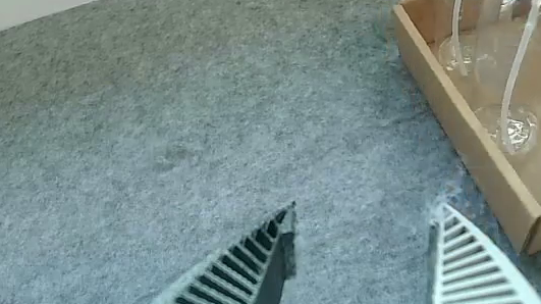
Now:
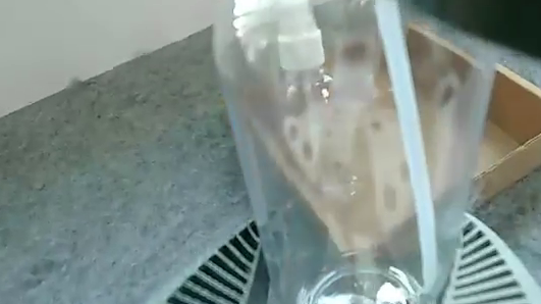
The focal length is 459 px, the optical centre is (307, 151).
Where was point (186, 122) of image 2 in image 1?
[333, 25]
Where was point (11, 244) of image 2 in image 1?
[145, 122]
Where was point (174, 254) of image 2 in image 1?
[310, 169]
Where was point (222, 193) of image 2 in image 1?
[368, 112]
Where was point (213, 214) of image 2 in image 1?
[356, 135]
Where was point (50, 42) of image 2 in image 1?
out of view
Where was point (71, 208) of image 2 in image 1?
[206, 97]
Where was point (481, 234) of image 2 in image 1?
on the gripper
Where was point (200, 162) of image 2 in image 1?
[345, 73]
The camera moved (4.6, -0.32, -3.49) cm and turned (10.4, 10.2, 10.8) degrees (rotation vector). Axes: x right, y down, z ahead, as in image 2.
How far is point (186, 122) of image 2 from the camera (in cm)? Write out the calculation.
Match in image 1: (333, 25)
Lens distortion: small
With the camera's turn undone = (333, 25) rotated by (-10.4, -10.2, -10.8) degrees = (236, 115)
Shift in x = 236 - 186 = 50 px
Pixels from centre = 236 - 307 = -71 px
Depth = (focal length × move right - pixels from centre × move ahead) / shift = (459 × 4.6 - (-71) × (-3.49)) / 50 = (2111.4 - 247.79) / 50 = 1863.61 / 50 = 37.3 cm
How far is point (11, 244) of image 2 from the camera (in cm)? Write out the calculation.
Match in image 1: (145, 122)
Lens distortion: small
With the camera's turn undone = (145, 122) rotated by (-10.4, -10.2, -10.8) degrees = (49, 249)
Shift in x = 49 - 11 = 38 px
Pixels from centre = 49 - 307 = -258 px
Depth = (focal length × move right - pixels from centre × move ahead) / shift = (459 × 4.6 - (-258) × (-3.49)) / 38 = (2111.4 - 900.42) / 38 = 1210.98 / 38 = 31.9 cm
